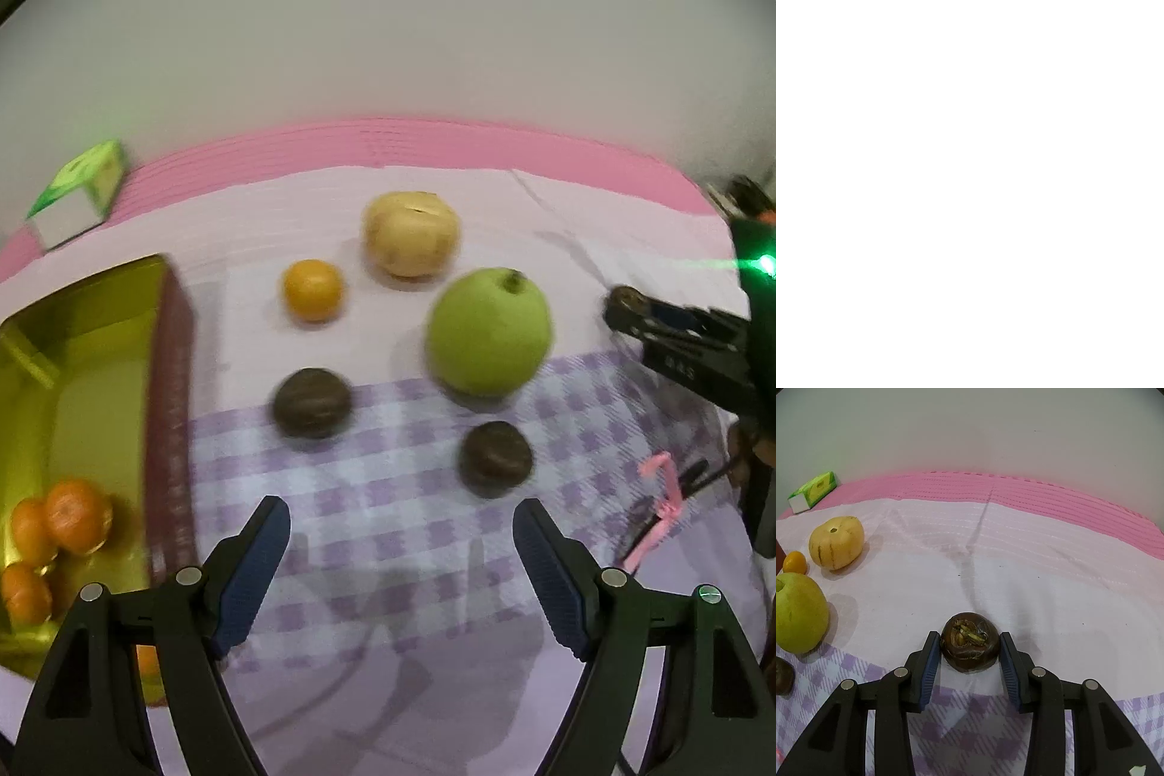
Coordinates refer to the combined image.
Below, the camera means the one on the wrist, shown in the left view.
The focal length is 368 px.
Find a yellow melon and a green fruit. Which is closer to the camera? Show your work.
Yellow melon: pixel (411, 242), depth ~ 20.0 cm
Green fruit: pixel (487, 331), depth ~ 16.2 cm
Depths: 16.2 < 20.0
Closer: green fruit
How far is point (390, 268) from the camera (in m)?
0.219
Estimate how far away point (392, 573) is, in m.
0.159
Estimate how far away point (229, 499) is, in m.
0.166
